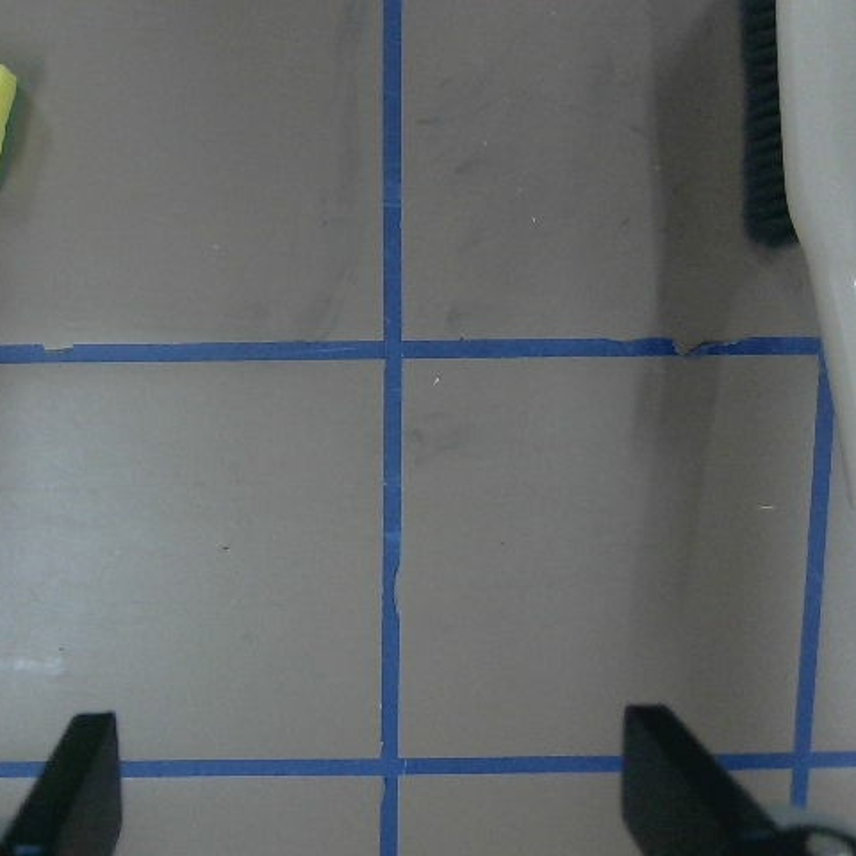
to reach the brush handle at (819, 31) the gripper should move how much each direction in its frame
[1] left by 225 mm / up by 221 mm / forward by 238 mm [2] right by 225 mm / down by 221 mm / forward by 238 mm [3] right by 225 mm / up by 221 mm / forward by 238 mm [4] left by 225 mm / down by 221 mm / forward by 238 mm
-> 3
